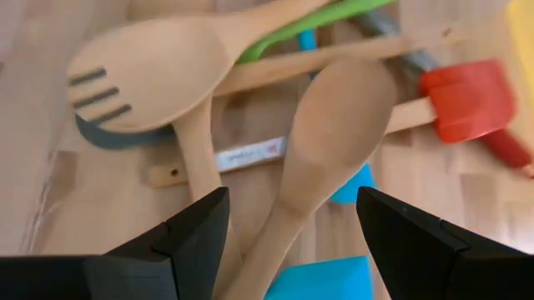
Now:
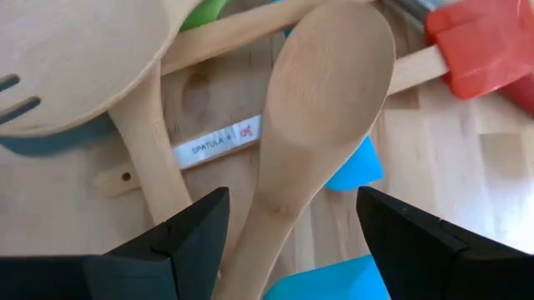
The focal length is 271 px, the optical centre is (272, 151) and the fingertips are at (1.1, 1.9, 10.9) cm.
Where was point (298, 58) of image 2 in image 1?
[319, 98]
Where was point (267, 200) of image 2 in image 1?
[285, 203]
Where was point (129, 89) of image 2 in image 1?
[194, 107]
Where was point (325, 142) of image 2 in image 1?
[335, 163]
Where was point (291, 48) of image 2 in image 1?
[314, 89]
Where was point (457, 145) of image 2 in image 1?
[441, 180]
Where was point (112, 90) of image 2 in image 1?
[182, 106]
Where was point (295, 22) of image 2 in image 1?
[319, 69]
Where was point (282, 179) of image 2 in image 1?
[298, 188]
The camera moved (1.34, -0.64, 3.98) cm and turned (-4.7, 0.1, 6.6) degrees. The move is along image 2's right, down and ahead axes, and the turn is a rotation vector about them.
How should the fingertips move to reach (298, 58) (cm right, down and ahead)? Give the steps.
Match in image 1: (319, 98)
Lens distortion: small
Without the rotation = (319, 98) rotated by (4.7, -0.1, -6.6) degrees = (312, 69)
Parallax in x = 312 - 298 = 14 px
Pixels from centre = 312 - 272 = 40 px
Depth = (focal length · move right - pixels from centre · move ahead) / parallax = (271 · 1.34 - 40 · 3.98) / 14 = (363.14 - 159.2) / 14 = 203.94 / 14 = 14.6 cm
Right of the camera = (x - centre x) · depth / focal length = (298 - 272) · 14.6 / 271 = 1.4 cm
Down from the camera = (y - centre y) · depth / focal length = (58 - 151) · 14.6 / 271 = -5.0 cm
From the fingertips = (right, down, depth) - fingertips = (1.4, -5.0, 14.6) - (1.1, 1.9, 10.9) = (0.3, -6.9, 3.7) cm
Between the fingers? no
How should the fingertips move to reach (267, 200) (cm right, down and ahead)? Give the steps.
Match in image 1: (285, 203)
Lens distortion: small
Without the rotation = (285, 203) rotated by (4.7, -0.1, -6.6) degrees = (289, 179)
Parallax in x = 289 - 267 = 22 px
Pixels from centre = 289 - 272 = 17 px
Depth = (focal length · move right - pixels from centre · move ahead) / parallax = (271 · 1.34 - 17 · 3.98) / 22 = (363.14 - 67.66) / 22 = 295.48 / 22 = 13.4 cm
Right of the camera = (x - centre x) · depth / focal length = (267 - 272) · 13.4 / 271 = -0.2 cm
Down from the camera = (y - centre y) · depth / focal length = (200 - 151) · 13.4 / 271 = 2.4 cm
From the fingertips = (right, down, depth) - fingertips = (-0.2, 2.4, 13.4) - (1.1, 1.9, 10.9) = (-1.3, 0.5, 2.5) cm
Between the fingers? no
